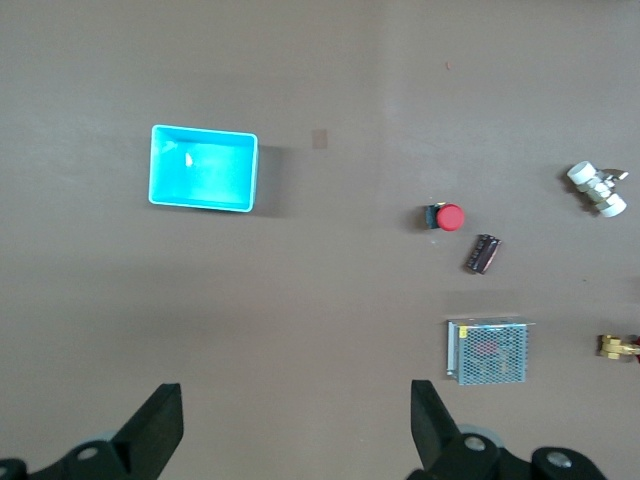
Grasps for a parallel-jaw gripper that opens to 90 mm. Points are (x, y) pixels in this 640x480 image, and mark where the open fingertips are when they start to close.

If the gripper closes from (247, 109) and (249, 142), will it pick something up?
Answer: No

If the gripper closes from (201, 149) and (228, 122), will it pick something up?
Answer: Yes

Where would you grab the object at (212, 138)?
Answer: [[200, 152], [201, 117]]

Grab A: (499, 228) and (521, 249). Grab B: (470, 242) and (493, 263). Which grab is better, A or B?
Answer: B

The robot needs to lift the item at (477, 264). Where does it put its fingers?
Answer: [[465, 275], [497, 230]]

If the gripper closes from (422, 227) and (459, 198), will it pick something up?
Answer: Yes

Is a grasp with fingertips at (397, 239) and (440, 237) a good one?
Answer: No

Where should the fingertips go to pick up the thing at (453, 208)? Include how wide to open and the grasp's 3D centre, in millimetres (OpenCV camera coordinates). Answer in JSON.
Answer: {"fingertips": [[440, 236], [446, 196]], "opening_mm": 59, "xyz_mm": [179, -41, 576]}

